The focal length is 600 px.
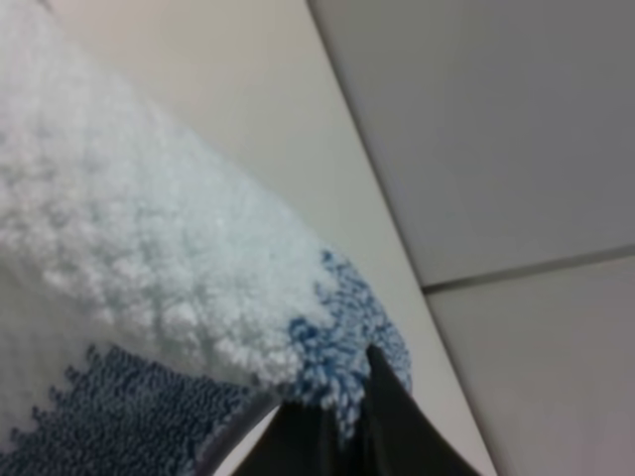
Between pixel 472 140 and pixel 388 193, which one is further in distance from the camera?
pixel 388 193

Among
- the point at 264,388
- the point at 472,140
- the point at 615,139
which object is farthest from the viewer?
the point at 472,140

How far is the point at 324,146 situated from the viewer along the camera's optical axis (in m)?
0.341

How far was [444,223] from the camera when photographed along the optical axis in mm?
328

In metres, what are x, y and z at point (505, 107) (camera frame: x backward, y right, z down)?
(-0.271, 0.083, -0.059)

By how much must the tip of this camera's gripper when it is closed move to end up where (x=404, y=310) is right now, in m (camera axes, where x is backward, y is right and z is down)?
(-0.235, 0.047, 0.012)

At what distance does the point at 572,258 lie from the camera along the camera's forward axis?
0.275m

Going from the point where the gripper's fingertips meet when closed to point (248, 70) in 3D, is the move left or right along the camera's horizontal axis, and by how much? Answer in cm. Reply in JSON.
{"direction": "left", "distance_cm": 4.0}

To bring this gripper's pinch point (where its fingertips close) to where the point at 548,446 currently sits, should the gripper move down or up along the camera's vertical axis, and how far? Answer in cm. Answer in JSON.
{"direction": "down", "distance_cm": 8.4}

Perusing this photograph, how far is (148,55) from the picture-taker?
0.918ft

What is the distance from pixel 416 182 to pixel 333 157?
4.9 cm

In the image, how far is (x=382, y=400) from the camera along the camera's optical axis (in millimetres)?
91

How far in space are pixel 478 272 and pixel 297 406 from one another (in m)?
0.249

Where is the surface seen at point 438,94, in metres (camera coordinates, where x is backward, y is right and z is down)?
(-0.296, 0.058, -0.071)

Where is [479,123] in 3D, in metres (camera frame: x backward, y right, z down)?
(-0.285, 0.075, -0.054)

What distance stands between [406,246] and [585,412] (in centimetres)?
12.8

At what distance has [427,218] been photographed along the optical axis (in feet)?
1.105

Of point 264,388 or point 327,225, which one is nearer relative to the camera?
point 264,388

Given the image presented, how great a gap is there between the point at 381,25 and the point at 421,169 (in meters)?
0.076

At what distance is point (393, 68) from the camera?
1.022 ft

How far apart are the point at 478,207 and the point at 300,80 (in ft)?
0.398

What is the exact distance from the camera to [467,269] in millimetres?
328

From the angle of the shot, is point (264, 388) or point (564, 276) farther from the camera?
point (564, 276)

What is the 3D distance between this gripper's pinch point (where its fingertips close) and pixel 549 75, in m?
0.186

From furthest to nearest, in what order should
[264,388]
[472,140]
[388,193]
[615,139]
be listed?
[388,193]
[472,140]
[615,139]
[264,388]

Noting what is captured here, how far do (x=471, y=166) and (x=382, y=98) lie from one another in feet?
0.206

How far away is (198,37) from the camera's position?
300 mm
